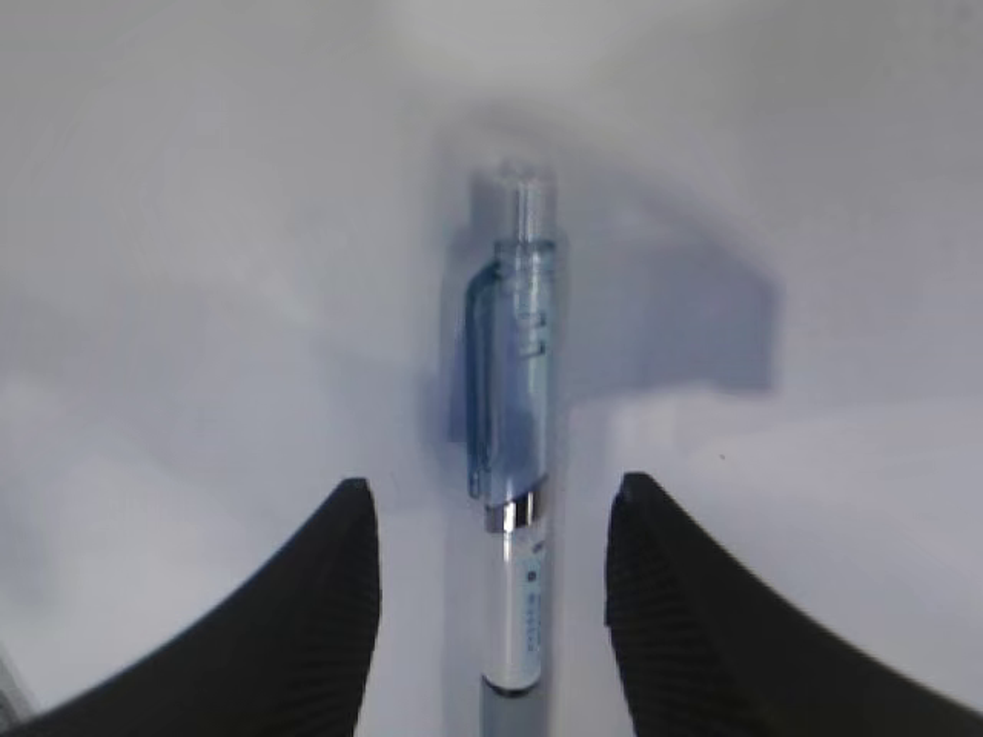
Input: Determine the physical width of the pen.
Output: Maybe 0.6 inches.
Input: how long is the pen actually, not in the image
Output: close to 4.0 inches
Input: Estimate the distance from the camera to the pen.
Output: 5.1 inches, roughly.
